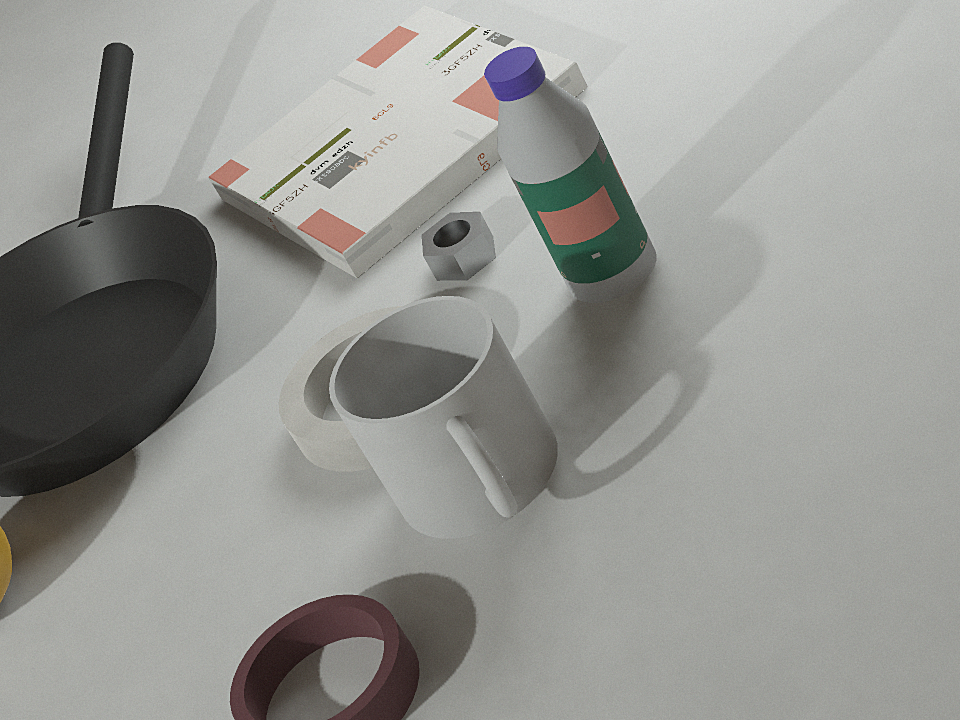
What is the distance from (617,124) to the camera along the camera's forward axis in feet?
4.385

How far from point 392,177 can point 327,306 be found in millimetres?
97

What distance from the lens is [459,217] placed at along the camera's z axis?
4.250 feet

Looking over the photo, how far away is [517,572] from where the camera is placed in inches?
42.49

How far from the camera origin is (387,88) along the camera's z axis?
4.730 feet

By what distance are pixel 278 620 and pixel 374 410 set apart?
0.126m

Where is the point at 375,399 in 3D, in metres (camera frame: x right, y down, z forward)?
(-0.055, 0.021, 1.143)

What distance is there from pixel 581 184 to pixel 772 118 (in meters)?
0.169

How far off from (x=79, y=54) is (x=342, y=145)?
0.406 m

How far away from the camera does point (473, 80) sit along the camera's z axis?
4.604 ft

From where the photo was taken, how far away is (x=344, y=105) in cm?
144.9

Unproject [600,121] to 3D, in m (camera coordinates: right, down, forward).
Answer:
(0.075, -0.149, 1.347)

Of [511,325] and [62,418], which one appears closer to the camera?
[511,325]

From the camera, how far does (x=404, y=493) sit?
1.106 meters

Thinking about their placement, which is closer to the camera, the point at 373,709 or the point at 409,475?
the point at 373,709

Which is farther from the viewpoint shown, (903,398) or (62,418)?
(62,418)

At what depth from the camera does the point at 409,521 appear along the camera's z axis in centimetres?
113.3

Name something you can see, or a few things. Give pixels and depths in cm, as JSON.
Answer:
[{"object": "nut", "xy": [458, 246], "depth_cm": 127.3}, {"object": "mug", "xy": [455, 438], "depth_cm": 105.6}]
